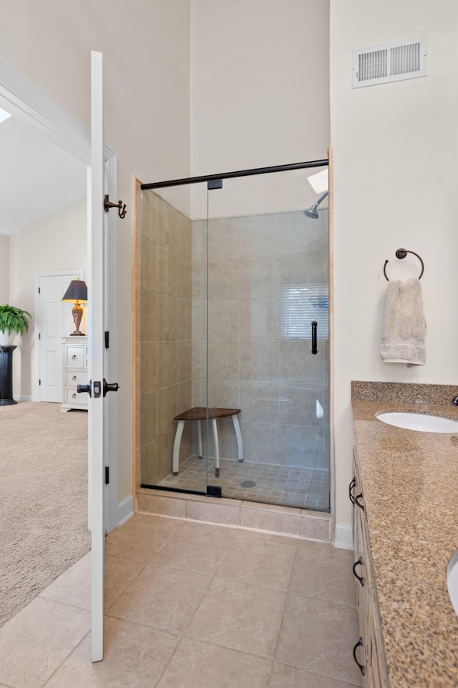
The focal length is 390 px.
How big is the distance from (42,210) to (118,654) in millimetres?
5876

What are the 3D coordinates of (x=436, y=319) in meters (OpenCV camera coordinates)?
(1.04, -0.12, 1.95)

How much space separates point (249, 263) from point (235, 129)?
123 cm

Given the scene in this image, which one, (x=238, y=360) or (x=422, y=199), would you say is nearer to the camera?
(x=422, y=199)

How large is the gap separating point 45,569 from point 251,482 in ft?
4.03

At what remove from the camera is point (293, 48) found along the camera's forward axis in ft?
9.81

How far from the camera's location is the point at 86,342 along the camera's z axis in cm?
556

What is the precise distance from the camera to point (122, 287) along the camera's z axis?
2.37 m

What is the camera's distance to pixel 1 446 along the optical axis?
150 inches

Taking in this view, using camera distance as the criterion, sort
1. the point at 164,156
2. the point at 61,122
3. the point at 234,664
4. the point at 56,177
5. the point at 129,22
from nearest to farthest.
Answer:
the point at 234,664 → the point at 61,122 → the point at 129,22 → the point at 164,156 → the point at 56,177

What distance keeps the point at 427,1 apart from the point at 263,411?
2473 mm

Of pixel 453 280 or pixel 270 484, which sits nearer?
pixel 453 280

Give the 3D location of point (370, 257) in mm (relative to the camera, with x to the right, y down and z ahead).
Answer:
(741, -452, 2038)

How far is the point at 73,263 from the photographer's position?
234 inches

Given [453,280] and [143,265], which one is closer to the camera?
[453,280]

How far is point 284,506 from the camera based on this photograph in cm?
228

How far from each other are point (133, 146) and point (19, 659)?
101 inches

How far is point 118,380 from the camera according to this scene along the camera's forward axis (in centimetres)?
233

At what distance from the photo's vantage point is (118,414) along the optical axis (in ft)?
7.65

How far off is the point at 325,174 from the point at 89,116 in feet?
4.33

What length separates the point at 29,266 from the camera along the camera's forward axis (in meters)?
6.18

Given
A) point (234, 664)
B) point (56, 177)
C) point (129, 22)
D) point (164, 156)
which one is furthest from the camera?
point (56, 177)

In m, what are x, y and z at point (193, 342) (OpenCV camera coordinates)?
(-0.26, -0.02, 2.86)
